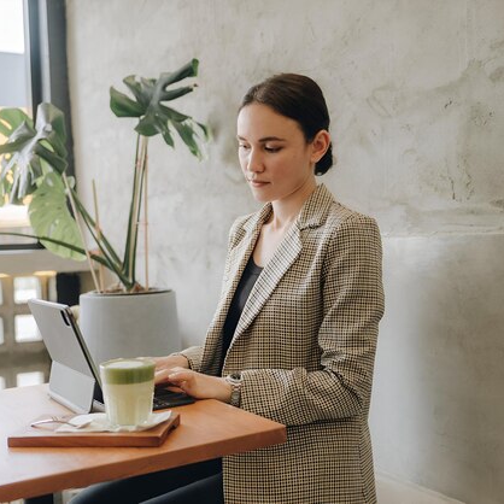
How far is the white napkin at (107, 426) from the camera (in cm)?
107.1
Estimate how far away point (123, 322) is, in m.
2.643
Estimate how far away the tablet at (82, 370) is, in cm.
126.6
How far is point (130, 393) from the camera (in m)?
1.058
